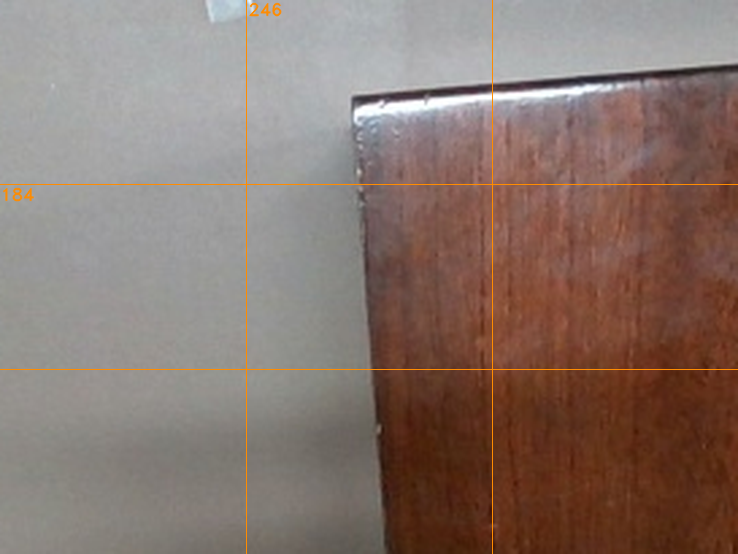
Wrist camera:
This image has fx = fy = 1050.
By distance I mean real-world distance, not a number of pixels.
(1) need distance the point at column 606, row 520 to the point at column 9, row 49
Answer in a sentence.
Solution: A straight line from the point at column 606, row 520 to the point at column 9, row 49 would be 15.1 inches long.
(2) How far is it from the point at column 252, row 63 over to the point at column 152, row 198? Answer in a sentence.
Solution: The actual distance between the point at column 252, row 63 and the point at column 152, row 198 is close to 3.5 inches.
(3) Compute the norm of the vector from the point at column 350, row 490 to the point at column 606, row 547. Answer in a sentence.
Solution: Between the point at column 350, row 490 and the point at column 606, row 547, the distance is 9.0 inches.
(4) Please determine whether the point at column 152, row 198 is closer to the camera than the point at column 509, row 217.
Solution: No.
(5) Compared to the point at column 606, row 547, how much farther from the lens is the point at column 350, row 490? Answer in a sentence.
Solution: Along the optical axis, the point at column 350, row 490 is offset behind the point at column 606, row 547 by 8.1 inches.
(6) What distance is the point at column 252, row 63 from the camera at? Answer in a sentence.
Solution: Along the camera's viewing axis, the point at column 252, row 63 is 21.6 inches out.
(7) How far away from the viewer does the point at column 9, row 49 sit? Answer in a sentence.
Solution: The point at column 9, row 49 sits 21.4 inches from the camera.
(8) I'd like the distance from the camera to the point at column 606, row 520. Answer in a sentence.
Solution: The point at column 606, row 520 has a depth from the camera of 14.4 inches.
